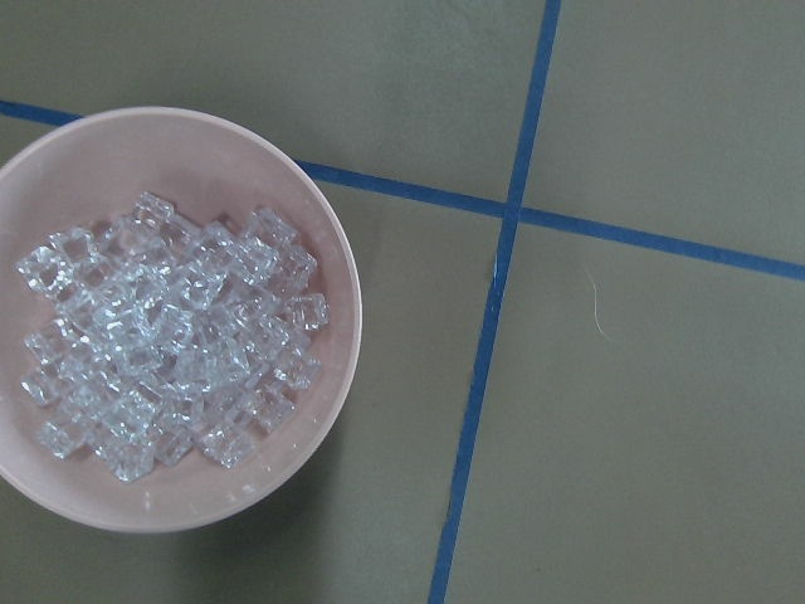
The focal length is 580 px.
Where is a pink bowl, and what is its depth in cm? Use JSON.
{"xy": [82, 175], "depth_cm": 30.9}
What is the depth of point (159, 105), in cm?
37.8
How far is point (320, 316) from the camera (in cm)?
34.5
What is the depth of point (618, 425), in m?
0.377
